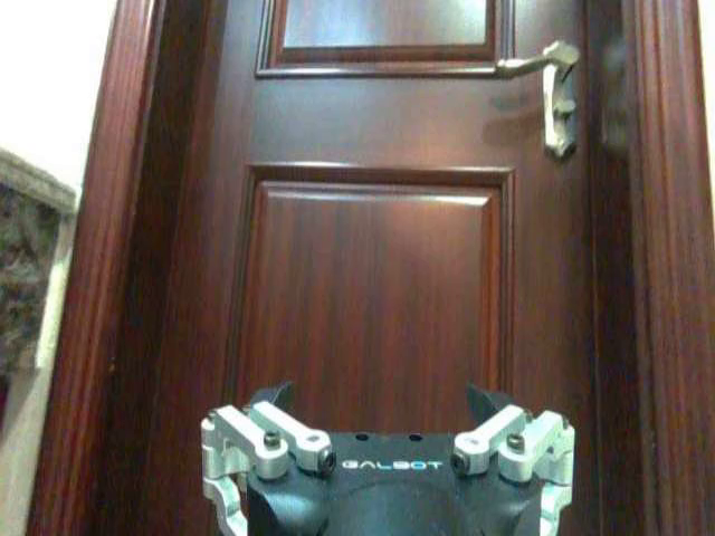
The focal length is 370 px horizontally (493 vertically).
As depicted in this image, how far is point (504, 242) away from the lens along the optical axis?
1.861 ft

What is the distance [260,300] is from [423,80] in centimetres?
39.2

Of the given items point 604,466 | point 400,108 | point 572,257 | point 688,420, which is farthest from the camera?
point 400,108

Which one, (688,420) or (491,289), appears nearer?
(688,420)

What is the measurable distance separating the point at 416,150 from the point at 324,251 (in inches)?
7.79

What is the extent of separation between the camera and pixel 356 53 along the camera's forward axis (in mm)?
638

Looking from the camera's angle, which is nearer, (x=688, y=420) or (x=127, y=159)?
(x=688, y=420)

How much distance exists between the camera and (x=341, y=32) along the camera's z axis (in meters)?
0.648

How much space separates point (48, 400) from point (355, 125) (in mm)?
539

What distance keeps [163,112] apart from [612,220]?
0.693m

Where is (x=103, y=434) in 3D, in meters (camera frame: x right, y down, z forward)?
(-0.357, 0.168, 0.492)

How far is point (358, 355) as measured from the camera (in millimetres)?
572

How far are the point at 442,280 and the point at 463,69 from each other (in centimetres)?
27.4

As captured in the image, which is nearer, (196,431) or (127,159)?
(127,159)

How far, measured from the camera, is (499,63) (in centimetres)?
56.2

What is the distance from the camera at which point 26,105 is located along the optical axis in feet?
1.657

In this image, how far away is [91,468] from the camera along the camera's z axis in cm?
47.9

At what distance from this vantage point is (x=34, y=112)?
509 mm

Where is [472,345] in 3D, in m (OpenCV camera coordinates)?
(0.168, 0.085, 0.555)

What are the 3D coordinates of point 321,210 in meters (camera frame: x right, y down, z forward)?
(-0.070, -0.078, 0.608)

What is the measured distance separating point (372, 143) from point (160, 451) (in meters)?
0.511

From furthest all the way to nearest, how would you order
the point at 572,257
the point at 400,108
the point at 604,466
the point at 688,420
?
the point at 400,108
the point at 572,257
the point at 604,466
the point at 688,420

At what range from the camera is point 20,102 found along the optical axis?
0.499 meters
